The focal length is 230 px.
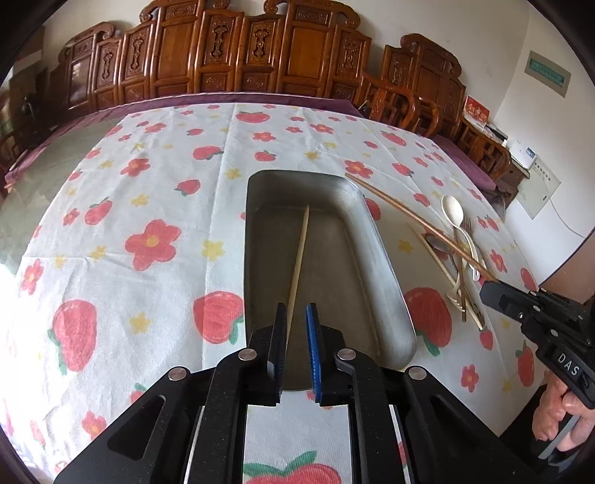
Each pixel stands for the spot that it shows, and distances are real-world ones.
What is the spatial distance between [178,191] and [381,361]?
0.311 meters

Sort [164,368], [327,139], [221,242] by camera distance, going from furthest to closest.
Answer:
1. [327,139]
2. [221,242]
3. [164,368]

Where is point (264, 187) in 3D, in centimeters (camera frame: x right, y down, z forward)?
(-3.5, -7.2, 24.2)

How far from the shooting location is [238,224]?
253mm

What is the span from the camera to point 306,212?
278mm

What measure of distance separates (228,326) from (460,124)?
1813mm

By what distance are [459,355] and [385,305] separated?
0.132m

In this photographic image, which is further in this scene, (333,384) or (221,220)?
(221,220)

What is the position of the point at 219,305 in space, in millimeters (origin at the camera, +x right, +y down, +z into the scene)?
(-69, 47, 193)

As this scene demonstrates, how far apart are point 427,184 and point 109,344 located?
1.867 feet

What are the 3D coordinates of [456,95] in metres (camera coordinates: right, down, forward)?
(1.119, -1.105, 1.018)

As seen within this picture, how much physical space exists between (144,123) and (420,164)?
27.03 inches

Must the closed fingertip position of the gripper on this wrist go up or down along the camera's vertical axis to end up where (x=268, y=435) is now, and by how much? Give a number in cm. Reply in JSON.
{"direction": "down", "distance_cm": 10.5}

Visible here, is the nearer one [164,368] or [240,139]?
[164,368]

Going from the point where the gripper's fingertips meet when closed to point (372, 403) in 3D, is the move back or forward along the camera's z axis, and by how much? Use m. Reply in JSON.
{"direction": "back", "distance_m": 0.079}

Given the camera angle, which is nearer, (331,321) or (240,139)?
(331,321)

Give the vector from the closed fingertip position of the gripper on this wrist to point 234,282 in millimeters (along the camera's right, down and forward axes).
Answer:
(-59, -7, 79)

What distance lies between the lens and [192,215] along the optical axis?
250 millimetres

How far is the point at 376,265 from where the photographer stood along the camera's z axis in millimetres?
207

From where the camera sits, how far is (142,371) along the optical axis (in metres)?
0.141

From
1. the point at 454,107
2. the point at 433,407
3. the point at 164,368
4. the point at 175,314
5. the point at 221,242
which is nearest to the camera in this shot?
the point at 433,407

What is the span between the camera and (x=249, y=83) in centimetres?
93.7

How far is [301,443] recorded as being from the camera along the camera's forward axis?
0.133m

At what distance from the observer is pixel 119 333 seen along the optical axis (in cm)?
15.3

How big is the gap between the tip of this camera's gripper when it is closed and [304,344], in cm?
6.6

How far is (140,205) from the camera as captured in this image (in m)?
0.245

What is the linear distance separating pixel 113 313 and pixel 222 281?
0.119 m
